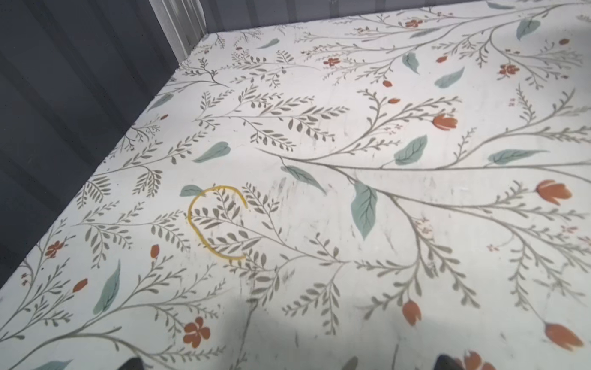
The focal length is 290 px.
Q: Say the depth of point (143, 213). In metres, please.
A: 0.208
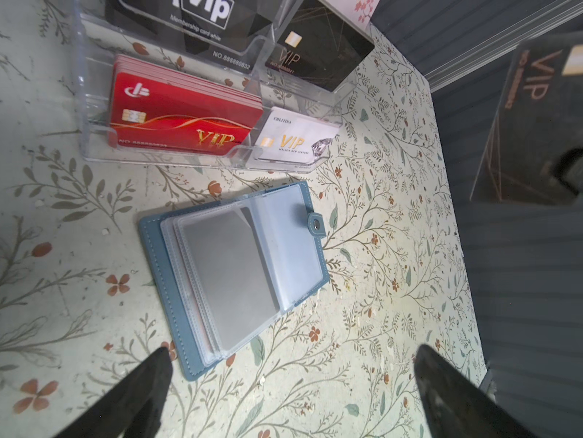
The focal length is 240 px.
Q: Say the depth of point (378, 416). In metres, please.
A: 0.287
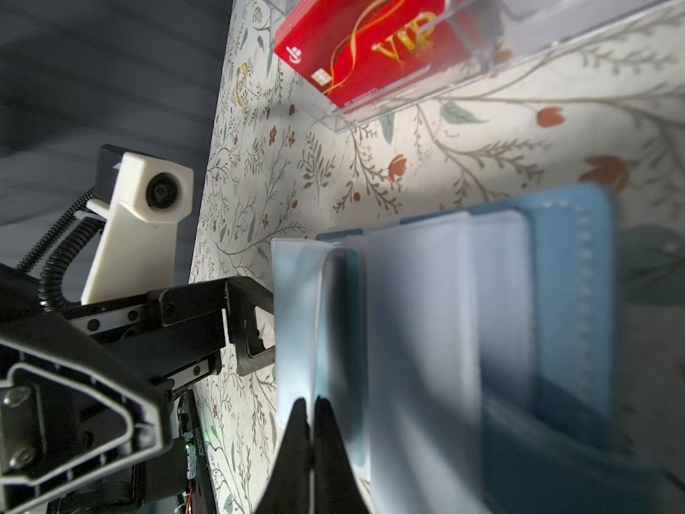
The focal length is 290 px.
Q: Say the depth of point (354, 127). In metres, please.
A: 0.177
